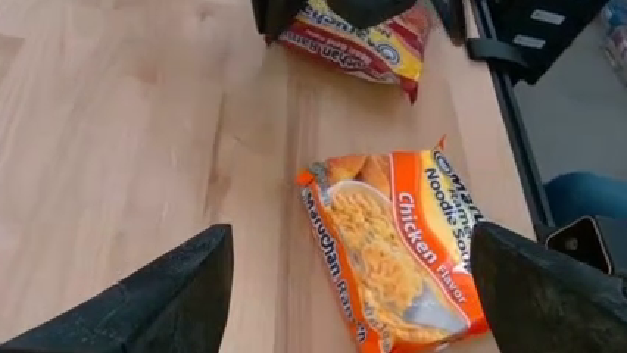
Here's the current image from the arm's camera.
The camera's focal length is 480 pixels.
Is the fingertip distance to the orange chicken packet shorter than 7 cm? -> No
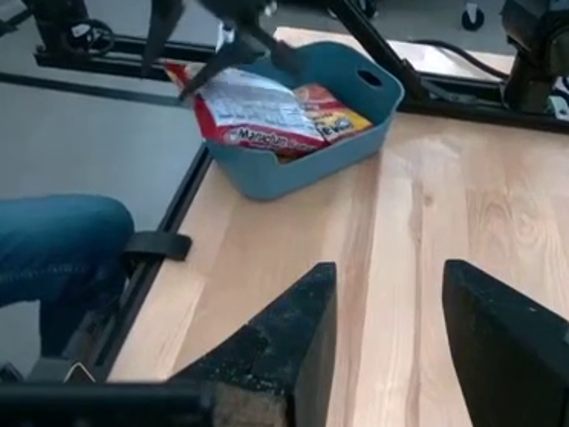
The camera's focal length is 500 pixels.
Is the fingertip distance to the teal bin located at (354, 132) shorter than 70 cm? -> Yes
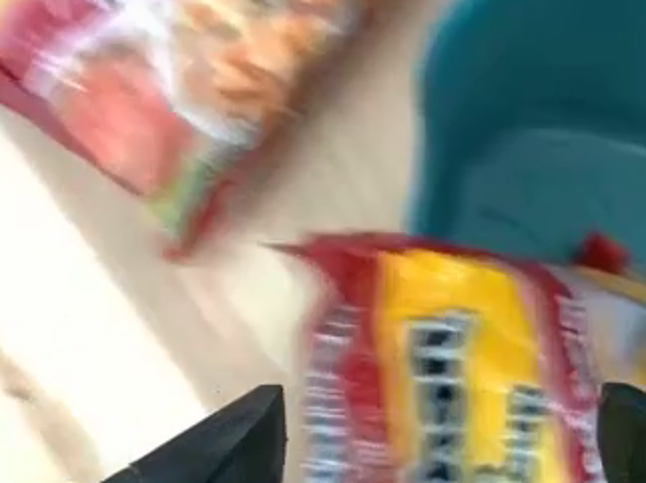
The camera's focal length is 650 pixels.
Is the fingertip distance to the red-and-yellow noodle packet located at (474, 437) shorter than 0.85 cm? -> No
